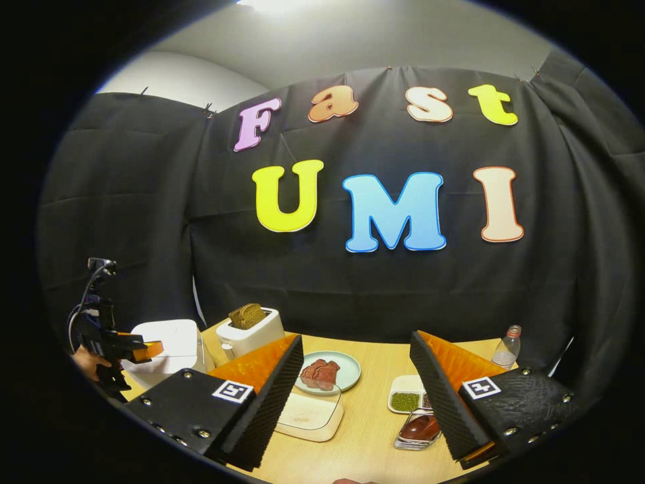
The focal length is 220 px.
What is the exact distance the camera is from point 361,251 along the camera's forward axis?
719mm

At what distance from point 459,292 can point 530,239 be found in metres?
0.347

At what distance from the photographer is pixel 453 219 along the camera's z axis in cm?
60.6

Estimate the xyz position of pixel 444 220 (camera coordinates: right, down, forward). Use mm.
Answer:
(391, -81, 618)

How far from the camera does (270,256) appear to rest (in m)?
0.844

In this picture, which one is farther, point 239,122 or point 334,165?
point 239,122

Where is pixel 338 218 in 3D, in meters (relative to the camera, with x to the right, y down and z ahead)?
(0.056, -0.091, 0.744)

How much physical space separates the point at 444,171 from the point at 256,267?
2.707ft

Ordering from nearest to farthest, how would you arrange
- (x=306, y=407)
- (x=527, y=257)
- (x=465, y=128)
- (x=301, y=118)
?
(x=306, y=407) < (x=527, y=257) < (x=465, y=128) < (x=301, y=118)

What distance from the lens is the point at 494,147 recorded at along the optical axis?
531 mm

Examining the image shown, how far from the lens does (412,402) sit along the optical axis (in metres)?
0.319

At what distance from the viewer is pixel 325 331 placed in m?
0.777

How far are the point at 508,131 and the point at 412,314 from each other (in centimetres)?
90.6

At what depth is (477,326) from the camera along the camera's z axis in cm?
56.5

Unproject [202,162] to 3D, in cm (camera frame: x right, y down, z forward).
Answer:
(-65.3, -47.1, 94.8)

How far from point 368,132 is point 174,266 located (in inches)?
43.60

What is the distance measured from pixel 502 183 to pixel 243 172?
1050 mm

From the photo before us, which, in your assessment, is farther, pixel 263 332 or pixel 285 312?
pixel 285 312

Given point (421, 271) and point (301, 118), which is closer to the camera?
point (421, 271)

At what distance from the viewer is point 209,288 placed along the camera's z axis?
96.8 cm

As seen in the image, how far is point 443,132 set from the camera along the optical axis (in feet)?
1.982

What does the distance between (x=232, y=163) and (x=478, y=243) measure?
3.594ft

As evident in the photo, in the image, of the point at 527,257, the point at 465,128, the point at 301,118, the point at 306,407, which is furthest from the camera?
the point at 301,118
